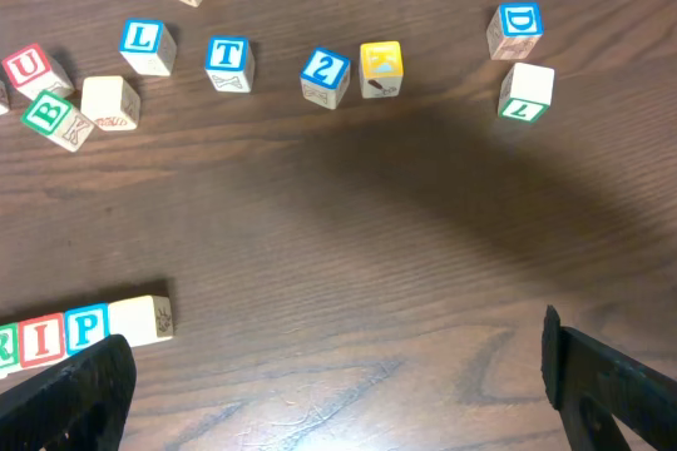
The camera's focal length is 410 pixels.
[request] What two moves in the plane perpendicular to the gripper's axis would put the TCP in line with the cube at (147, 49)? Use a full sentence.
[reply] In the end effector's frame, pointing the fingers straight at the cube at (147, 49) calls for a shift of 147 mm to the left and 64 mm up.
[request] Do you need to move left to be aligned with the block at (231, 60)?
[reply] yep
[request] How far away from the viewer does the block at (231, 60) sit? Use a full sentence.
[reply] The distance between the lens and the block at (231, 60) is 310 mm.
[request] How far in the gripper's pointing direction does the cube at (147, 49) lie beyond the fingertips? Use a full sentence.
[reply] Moving straight along its axis, the tool tip reaches the level of the cube at (147, 49) after 268 mm.
